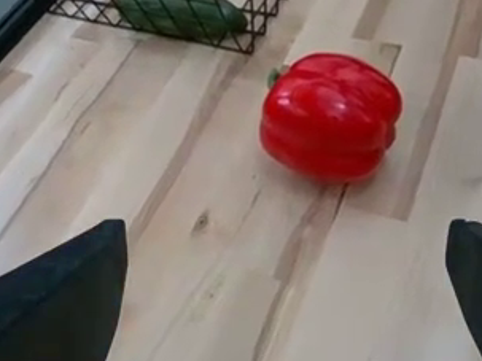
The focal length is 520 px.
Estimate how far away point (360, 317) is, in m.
0.296
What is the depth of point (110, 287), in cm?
9.5
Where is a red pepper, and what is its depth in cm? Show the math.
Position in the image: (331, 116)
Endpoints: (315, 179), (345, 54)
Span in pixels = sqrt((345 - 315)^2 + (179 - 54)^2) = 129 px
True span: about 8.2 cm
Depth = focal length * true span / span in pixels = 520 * 8.2 / 129 = 33.1 cm
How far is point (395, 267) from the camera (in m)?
0.309
